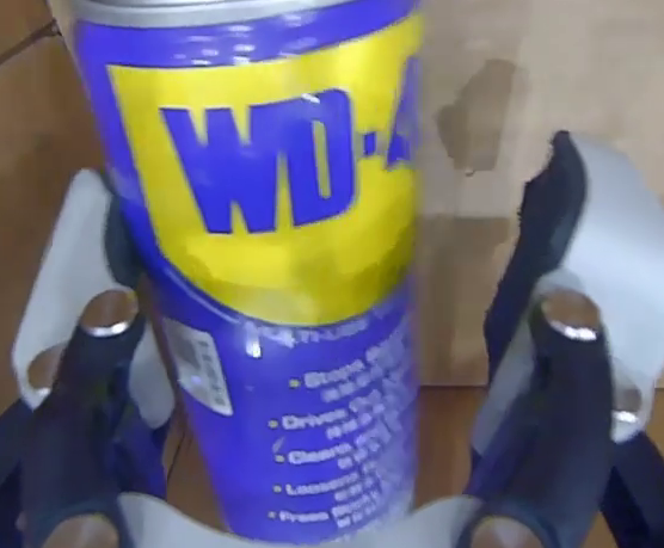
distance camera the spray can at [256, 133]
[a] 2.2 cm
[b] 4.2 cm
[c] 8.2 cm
c
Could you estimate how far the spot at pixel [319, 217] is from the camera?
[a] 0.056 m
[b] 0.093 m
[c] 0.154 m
b
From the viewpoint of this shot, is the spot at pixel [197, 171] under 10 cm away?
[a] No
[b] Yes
b
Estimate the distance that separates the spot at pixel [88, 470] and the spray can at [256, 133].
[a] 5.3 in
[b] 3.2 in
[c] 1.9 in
c
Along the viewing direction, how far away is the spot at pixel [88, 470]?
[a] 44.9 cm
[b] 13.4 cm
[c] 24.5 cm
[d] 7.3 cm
d
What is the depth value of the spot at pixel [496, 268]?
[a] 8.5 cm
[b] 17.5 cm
b
